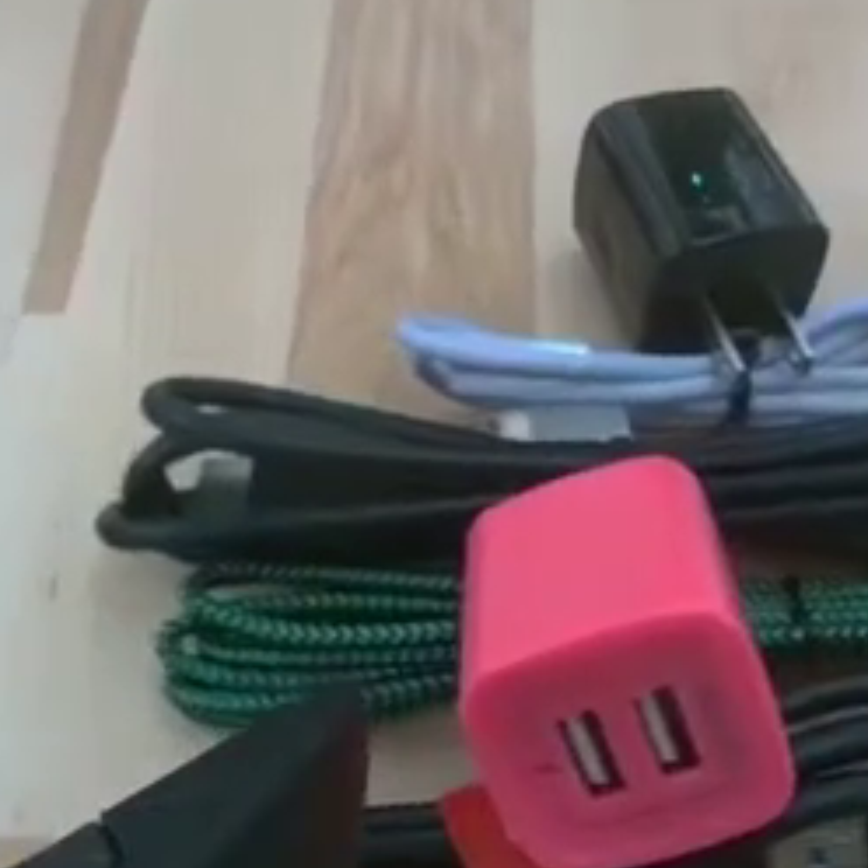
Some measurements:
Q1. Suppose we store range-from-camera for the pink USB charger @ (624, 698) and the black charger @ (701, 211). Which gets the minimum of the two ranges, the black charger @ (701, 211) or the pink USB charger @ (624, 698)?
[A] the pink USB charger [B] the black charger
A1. A

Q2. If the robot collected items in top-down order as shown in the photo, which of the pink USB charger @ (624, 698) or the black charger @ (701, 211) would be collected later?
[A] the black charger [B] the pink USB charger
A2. B

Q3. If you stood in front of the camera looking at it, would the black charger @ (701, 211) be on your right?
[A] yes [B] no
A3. B

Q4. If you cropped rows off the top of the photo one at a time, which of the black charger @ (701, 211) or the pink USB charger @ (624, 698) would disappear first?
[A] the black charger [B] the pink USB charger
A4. A

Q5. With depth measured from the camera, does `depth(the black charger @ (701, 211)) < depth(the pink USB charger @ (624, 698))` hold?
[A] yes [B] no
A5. B

